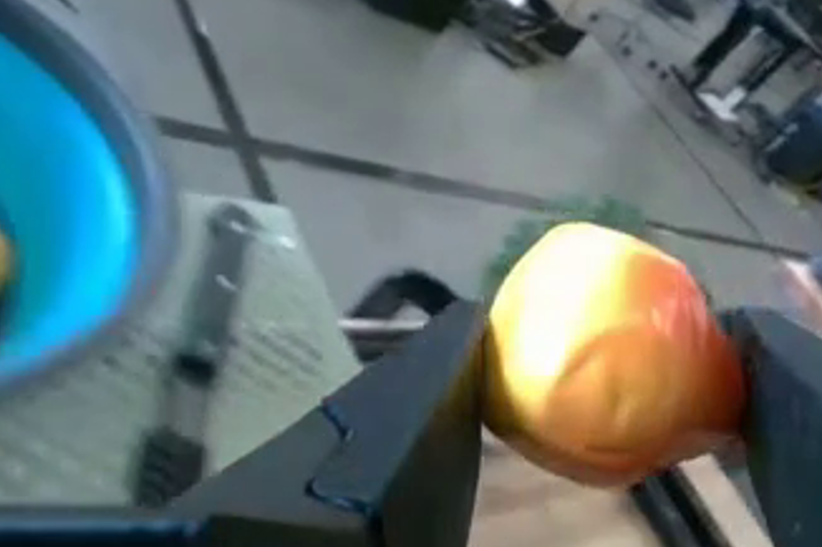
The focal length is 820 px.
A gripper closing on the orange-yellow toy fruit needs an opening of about 0.030 m.
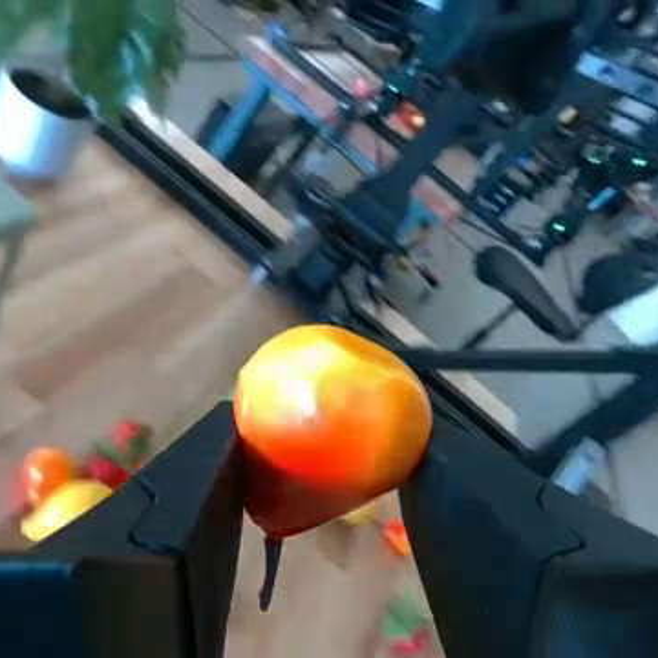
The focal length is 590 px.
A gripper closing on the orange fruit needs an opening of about 0.027 m.
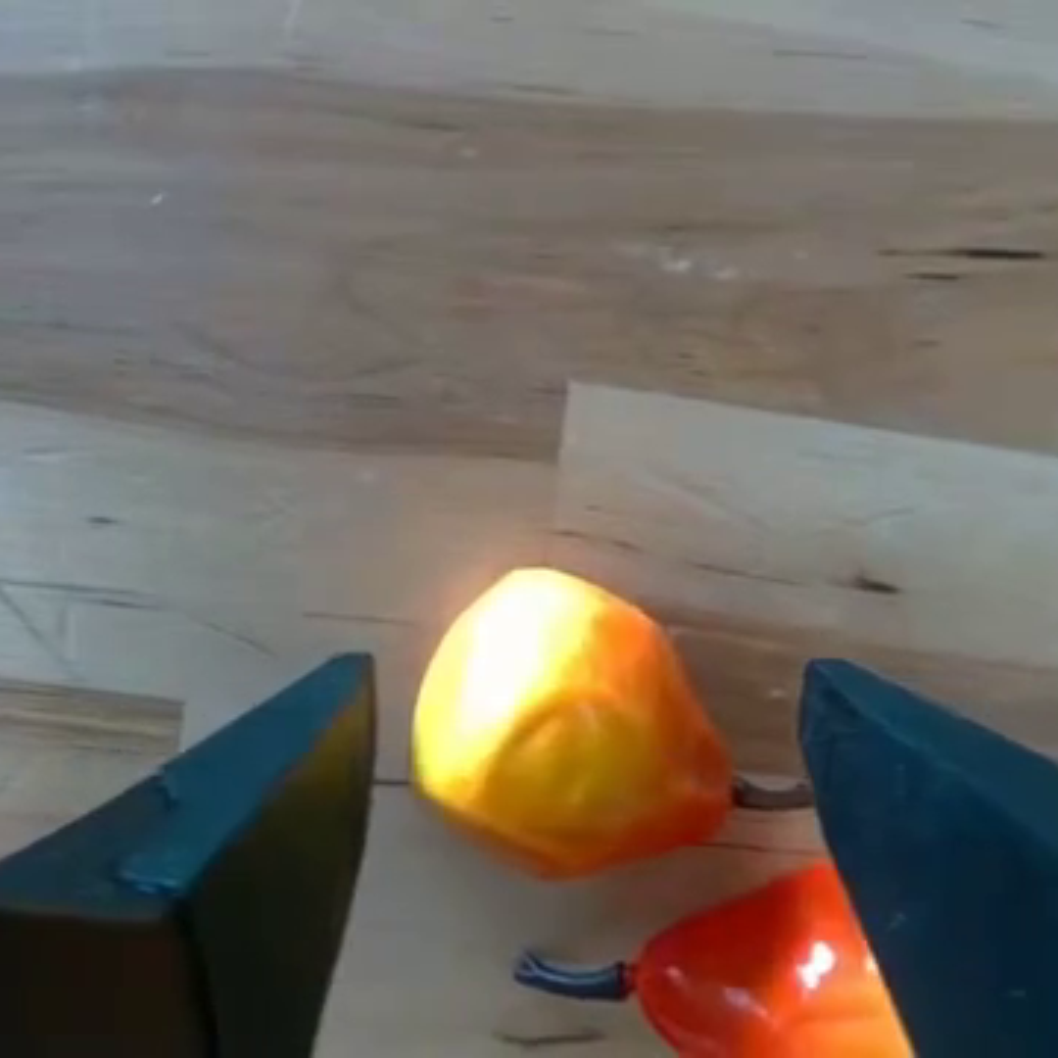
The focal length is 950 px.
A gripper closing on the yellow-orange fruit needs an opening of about 0.034 m.
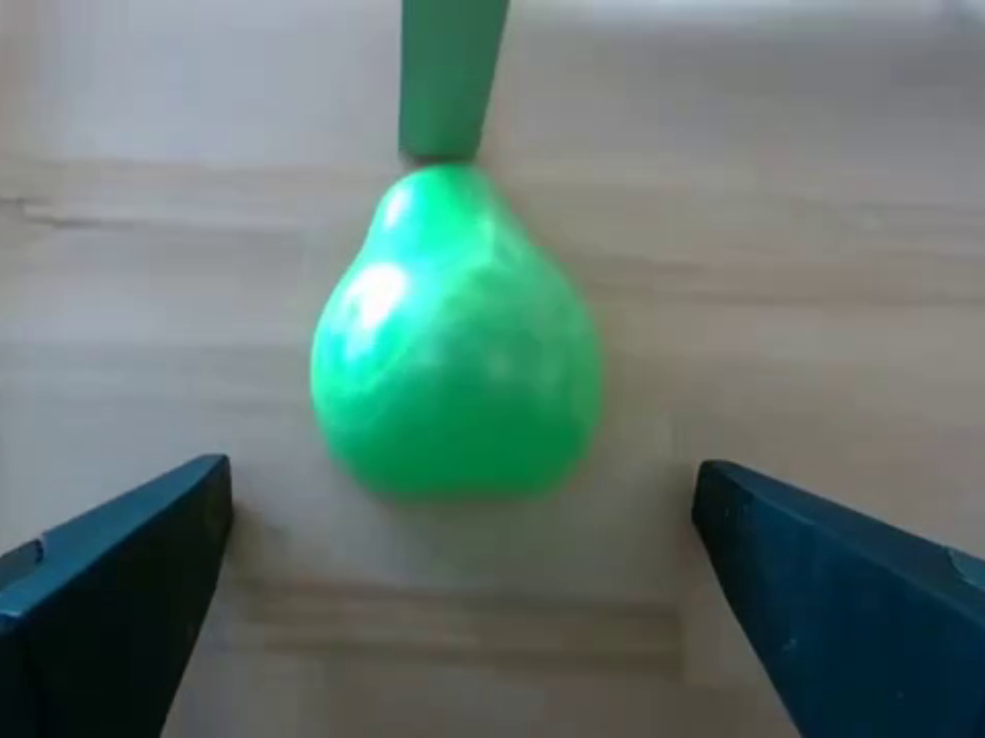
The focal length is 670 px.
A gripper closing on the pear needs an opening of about 0.043 m.
